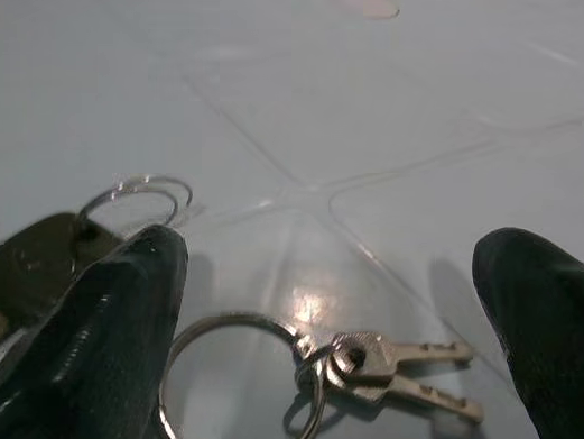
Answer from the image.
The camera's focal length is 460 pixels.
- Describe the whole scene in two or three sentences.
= Two dark gripper fingers reach in over a pale, glossy surface marked with crossing lines. Between them is a metal ring with small silvery keys attached. On the left, partly behind a finger, is a dark olive item with a thinner metal ring.
- is the spot at (x=16, y=301) further away than 200 mm from cam
(Y/N)
= N
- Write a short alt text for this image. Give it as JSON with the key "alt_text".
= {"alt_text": "Small metal keys on a ring lying on a pale, shiny surface between two dark gripper fingers"}
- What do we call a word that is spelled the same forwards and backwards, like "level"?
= It is called a palindrome.
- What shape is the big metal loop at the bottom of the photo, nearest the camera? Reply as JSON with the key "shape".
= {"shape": "round ring"}
